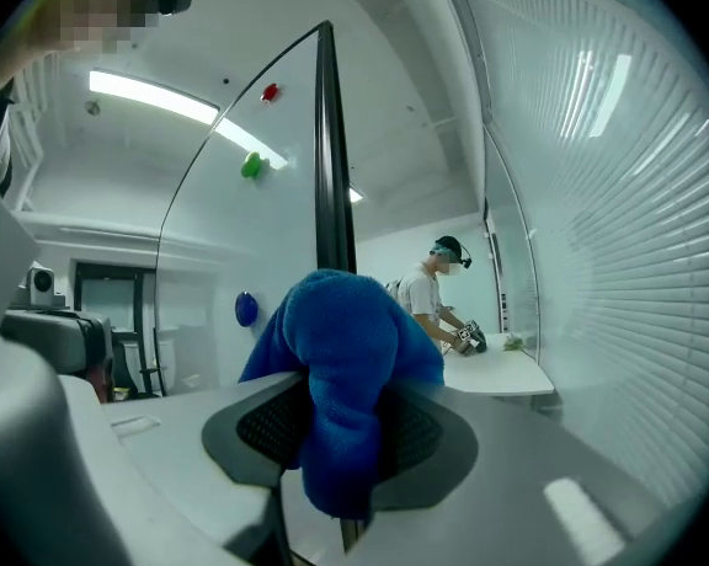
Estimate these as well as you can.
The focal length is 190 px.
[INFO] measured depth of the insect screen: no insect screen in this image
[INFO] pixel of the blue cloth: (x=342, y=359)
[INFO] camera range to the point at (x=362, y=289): 63 mm
